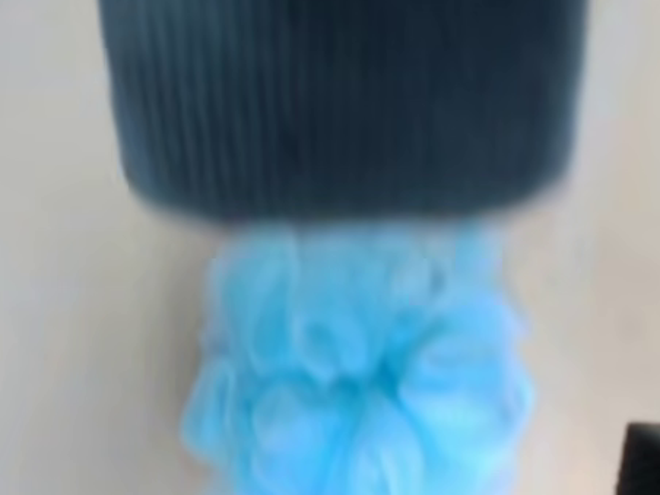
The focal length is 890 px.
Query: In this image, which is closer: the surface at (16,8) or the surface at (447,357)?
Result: surface at (447,357)
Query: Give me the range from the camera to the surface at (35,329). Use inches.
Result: 14.7
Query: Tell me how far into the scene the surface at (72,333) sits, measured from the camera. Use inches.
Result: 14.8
